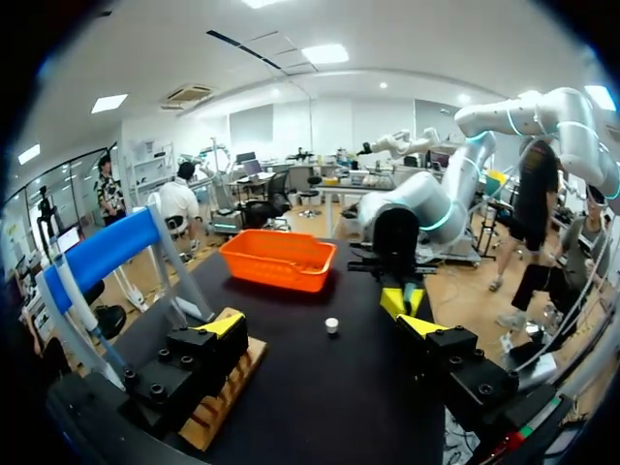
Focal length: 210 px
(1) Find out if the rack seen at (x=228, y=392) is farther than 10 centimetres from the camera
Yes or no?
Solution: yes
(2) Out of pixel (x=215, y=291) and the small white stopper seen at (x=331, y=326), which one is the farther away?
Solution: Probably pixel (x=215, y=291).
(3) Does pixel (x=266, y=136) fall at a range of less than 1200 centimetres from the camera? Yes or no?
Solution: yes
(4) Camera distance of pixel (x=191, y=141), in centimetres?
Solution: Pixel (x=191, y=141) sits about 418.1 centimetres away.
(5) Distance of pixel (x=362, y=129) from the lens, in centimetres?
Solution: That's 436.9 centimetres.
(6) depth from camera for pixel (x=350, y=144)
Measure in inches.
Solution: Somewhere near 181.6 inches.
